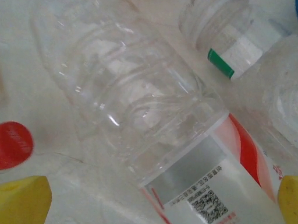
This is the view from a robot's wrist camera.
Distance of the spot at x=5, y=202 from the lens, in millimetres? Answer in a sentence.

The spot at x=5, y=202 sits about 73 mm away.

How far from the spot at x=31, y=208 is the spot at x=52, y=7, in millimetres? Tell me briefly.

Somewhere around 95 mm.

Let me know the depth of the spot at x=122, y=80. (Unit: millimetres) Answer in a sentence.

Its depth is about 114 mm.

